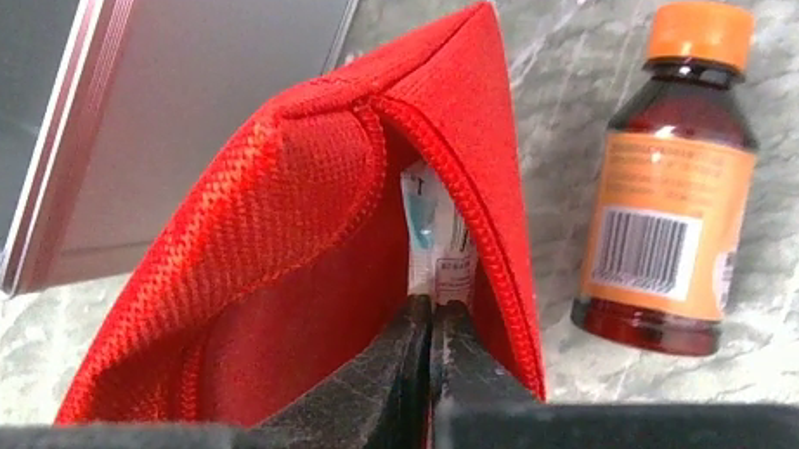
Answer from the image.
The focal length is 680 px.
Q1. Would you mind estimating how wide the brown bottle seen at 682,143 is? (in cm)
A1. 4.0 cm

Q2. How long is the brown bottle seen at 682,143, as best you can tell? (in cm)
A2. 9.9 cm

